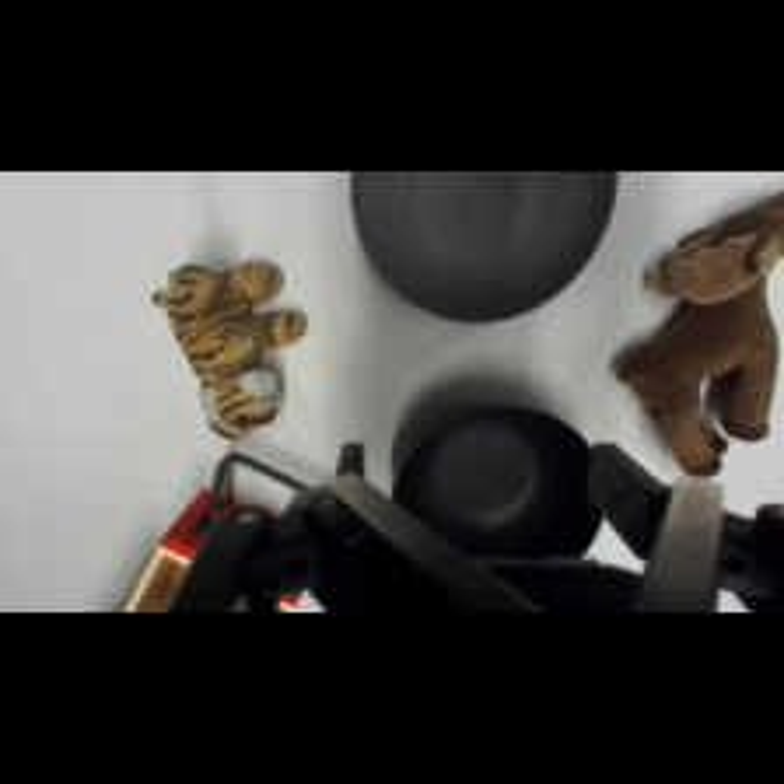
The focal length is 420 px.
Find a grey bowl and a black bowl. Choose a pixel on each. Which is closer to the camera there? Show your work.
Grey bowl: pixel (484, 236), depth ~ 34.1 cm
Black bowl: pixel (495, 481), depth ~ 39.5 cm
Compare the depths: 34.1 < 39.5
Answer: grey bowl
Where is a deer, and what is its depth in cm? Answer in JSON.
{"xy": [719, 334], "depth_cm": 31.6}
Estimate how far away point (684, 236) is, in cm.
34.3
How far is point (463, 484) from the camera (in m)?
0.396
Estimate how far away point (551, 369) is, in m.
0.376
